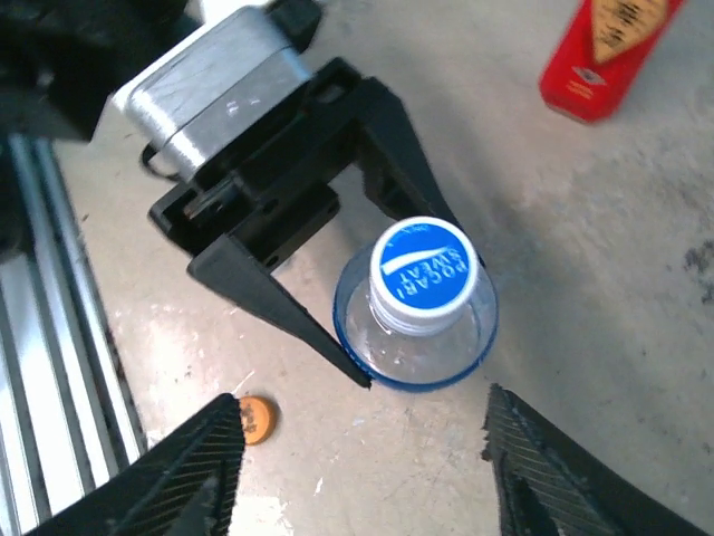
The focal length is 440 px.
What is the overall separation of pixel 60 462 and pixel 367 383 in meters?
0.240

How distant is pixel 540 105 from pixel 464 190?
101 millimetres

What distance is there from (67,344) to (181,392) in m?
0.093

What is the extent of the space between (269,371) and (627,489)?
0.255 metres

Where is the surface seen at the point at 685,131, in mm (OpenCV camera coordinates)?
(253, -103, 334)

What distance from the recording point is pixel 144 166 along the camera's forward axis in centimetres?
34.1

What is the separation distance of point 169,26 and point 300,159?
3.09 inches

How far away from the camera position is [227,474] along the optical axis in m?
0.086

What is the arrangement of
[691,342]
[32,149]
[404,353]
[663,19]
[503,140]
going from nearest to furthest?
[404,353], [663,19], [691,342], [503,140], [32,149]

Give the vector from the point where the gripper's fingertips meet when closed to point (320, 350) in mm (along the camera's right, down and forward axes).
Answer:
(-15, -1, 67)

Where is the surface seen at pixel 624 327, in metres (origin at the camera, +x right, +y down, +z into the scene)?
(0.177, 0.041, 0.287)

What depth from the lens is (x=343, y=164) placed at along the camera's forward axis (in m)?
0.200

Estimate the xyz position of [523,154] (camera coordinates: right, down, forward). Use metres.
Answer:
(0.128, -0.085, 0.335)

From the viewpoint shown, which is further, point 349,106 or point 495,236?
point 495,236

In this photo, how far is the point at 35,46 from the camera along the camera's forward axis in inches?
7.02

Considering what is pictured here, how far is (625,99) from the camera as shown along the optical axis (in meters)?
0.346

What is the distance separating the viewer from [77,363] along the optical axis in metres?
0.299

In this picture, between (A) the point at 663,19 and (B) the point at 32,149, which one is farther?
(B) the point at 32,149

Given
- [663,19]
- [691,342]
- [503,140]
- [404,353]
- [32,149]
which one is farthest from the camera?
[32,149]

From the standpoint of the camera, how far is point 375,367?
158 millimetres

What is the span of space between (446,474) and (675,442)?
14.0cm

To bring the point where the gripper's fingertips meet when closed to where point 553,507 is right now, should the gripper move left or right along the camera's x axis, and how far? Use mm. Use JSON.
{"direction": "right", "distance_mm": 28}

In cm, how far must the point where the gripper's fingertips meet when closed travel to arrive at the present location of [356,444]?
19.3

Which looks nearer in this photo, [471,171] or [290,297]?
[290,297]

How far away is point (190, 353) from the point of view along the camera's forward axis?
0.297 meters

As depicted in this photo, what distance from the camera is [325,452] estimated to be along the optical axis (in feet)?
0.891

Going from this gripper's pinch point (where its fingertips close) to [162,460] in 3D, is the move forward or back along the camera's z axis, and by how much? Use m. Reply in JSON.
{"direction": "back", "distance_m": 0.031}
